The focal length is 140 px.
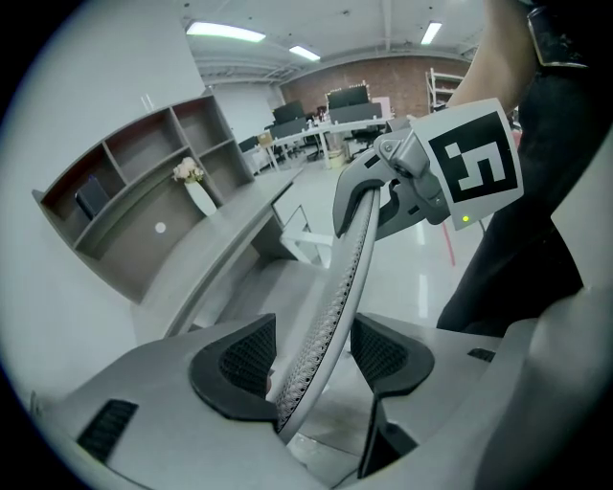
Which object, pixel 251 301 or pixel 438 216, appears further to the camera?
pixel 251 301

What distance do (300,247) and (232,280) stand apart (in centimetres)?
45.8

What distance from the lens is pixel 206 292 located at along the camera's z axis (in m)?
0.369

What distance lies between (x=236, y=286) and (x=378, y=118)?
264.0 cm

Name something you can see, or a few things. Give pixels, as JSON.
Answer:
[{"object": "mesh backrest", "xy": [350, 257]}]

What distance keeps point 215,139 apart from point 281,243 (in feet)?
2.356

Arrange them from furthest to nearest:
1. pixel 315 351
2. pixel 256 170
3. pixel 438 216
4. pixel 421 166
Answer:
pixel 256 170, pixel 438 216, pixel 421 166, pixel 315 351

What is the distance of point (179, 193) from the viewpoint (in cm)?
54.2

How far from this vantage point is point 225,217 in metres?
0.544

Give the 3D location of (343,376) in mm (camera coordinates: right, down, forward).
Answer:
(170, 656, 559)

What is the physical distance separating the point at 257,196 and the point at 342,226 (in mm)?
533

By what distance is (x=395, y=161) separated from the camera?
0.094m

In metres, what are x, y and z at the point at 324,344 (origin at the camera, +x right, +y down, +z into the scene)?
(0.008, 0.050, 0.064)

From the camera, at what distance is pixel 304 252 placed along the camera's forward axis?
91.6cm

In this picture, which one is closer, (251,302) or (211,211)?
(211,211)

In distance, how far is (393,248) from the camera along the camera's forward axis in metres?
1.029

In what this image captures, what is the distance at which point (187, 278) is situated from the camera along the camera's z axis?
0.343 m

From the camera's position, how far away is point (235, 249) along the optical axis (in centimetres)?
44.8
